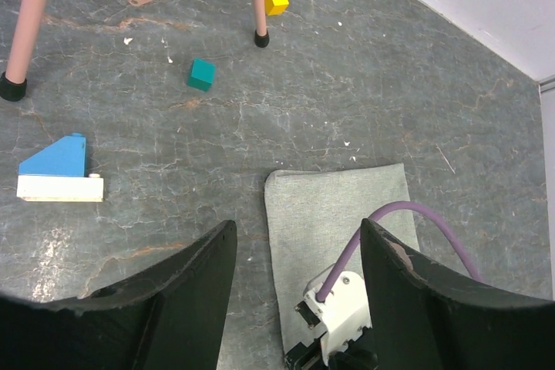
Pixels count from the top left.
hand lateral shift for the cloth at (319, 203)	Right: 29mm.
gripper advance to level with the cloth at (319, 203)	198mm.
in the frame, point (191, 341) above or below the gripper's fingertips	Below.
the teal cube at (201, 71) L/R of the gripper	Left.
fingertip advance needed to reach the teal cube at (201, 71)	272mm.
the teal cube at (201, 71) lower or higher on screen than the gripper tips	Higher.
